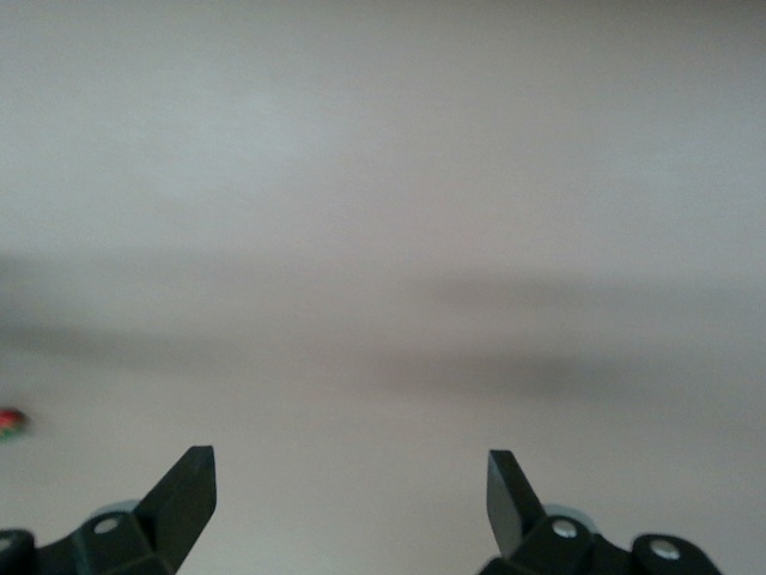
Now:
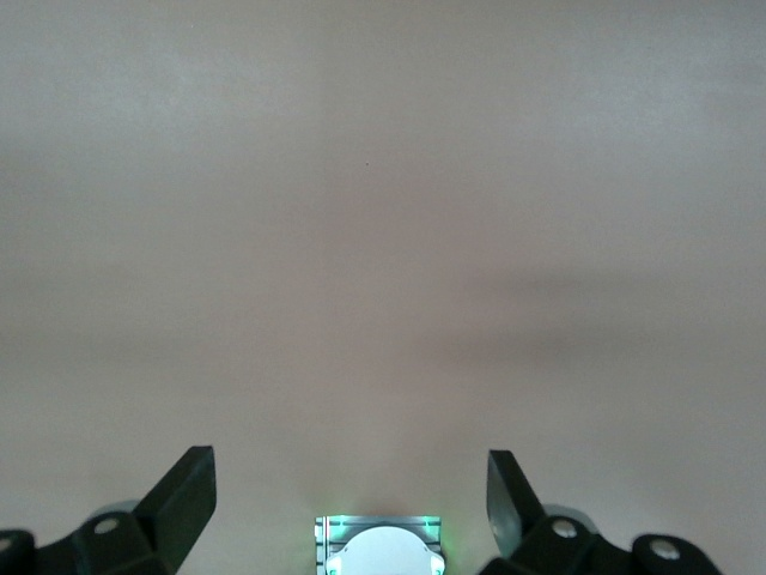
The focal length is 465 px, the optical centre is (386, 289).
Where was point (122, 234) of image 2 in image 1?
[307, 390]
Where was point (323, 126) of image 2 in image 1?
[583, 275]
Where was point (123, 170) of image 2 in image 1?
[320, 316]
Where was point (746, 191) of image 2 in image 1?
out of view
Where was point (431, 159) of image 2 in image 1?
[719, 321]
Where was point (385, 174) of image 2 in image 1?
[656, 336]
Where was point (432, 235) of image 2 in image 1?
[707, 414]
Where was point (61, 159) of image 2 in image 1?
[247, 300]
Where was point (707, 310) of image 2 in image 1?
out of view
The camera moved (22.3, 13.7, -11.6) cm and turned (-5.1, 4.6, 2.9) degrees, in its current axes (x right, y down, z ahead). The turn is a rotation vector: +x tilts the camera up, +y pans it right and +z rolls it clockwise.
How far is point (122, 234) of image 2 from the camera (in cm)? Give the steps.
Match in image 1: (307, 390)
Lens distortion: small
With the camera's turn undone = (307, 390) rotated by (5.1, -4.6, -2.9) degrees = (274, 353)
Shift in x = 274 - 122 = 152 px
Pixels from centre = 274 - 386 = -112 px
Depth = (focal length * move right - pixels from centre * move ahead) / shift = (465 * 22.3 - (-112) * (-11.6)) / 152 = (10369.5 - 1299.2) / 152 = 9070.3 / 152 = 59.7 cm
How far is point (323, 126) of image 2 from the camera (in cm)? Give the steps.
Match in image 1: (583, 275)
Lens distortion: small
With the camera's turn undone = (583, 275) rotated by (5.1, -4.6, -2.9) degrees = (540, 226)
Shift in x = 540 - 323 = 217 px
Pixels from centre = 540 - 386 = 154 px
Depth = (focal length * move right - pixels from centre * move ahead) / shift = (465 * 22.3 - 154 * (-11.6)) / 217 = (10369.5 - (-1786.4)) / 217 = 12155.9 / 217 = 56.0 cm
